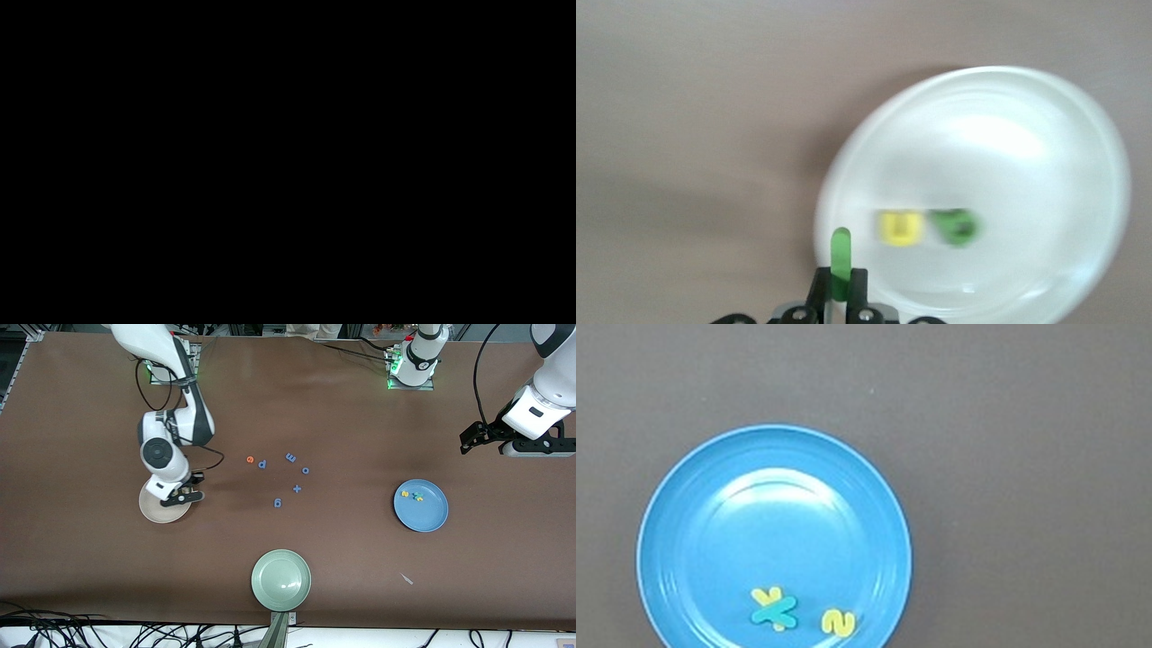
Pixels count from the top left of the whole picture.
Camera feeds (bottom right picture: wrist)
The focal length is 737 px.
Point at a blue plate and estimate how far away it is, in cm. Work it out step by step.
Location: (694, 537)
Edges: (637, 561), (912, 561)
Size in the image = 912 - 637 = 275 px
True size ≈ 19.7 cm
Depth = focal length × true size / size in the image = 737 × 19.7 / 275 = 52.8 cm
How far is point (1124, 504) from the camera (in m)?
0.550
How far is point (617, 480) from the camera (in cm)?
54.9
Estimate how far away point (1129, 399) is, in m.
0.546
